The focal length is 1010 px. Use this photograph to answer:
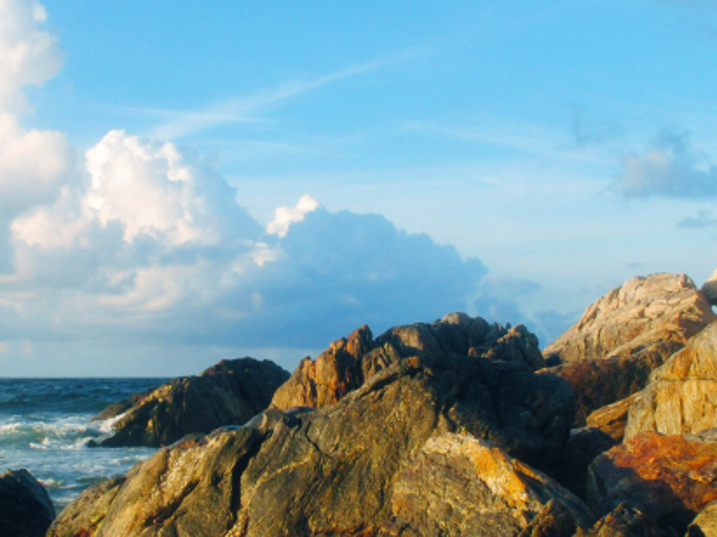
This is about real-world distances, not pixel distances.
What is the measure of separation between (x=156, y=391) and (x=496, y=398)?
32.6 metres

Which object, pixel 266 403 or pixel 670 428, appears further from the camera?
pixel 266 403

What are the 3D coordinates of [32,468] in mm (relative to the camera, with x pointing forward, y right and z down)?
(29123, -9579, 5855)

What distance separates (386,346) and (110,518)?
13.4 metres

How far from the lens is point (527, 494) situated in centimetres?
949

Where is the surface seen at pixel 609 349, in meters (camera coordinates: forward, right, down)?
(27.20, 6.46, 2.10)

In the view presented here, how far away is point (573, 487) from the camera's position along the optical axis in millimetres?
13025

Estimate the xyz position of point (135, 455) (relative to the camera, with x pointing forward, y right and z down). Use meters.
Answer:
(32.78, -7.34, 6.13)

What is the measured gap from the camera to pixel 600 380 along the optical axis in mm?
20361

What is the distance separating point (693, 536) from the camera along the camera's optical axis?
7257 mm

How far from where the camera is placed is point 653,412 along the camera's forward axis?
13.9 metres

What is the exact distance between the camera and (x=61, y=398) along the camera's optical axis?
2911 inches

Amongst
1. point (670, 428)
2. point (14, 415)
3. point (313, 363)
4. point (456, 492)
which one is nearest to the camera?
point (456, 492)

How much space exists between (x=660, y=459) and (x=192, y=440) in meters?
5.25

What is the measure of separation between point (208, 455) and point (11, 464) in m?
21.6

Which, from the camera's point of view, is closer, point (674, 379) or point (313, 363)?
point (674, 379)

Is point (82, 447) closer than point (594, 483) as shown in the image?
No

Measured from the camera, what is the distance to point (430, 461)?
10.3m

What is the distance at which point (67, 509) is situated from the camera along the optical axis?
14.4m

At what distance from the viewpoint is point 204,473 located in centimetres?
1135

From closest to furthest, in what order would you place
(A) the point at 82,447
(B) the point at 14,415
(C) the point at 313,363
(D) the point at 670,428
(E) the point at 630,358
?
1. (D) the point at 670,428
2. (E) the point at 630,358
3. (C) the point at 313,363
4. (A) the point at 82,447
5. (B) the point at 14,415

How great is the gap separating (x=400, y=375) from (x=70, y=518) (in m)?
5.48

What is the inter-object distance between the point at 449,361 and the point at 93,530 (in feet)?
16.9
